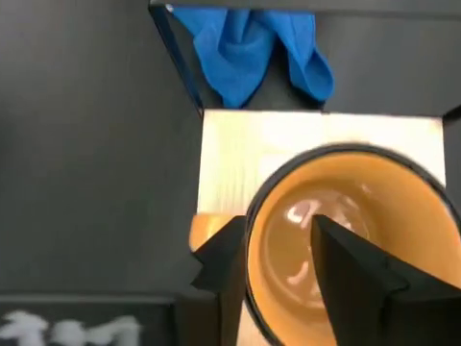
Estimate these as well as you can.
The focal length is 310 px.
Give the up/down error between the gripper's forward axis and the blue cloth @ (256, 48), measured in the wrist camera view. Give it in cm. Use signs: + is up.
+6.4
Should the hand be moved left or right to match up with the orange mug @ (396, 216)?
right
Where does the blue cloth @ (256, 48) sit laterally compared with the fingertips, in cm? Use signs: + is right.
-0.3
Moving forward 40 cm along where it's aimed, does the hand stay short of the blue cloth @ (256, 48)? Answer yes or no.
no
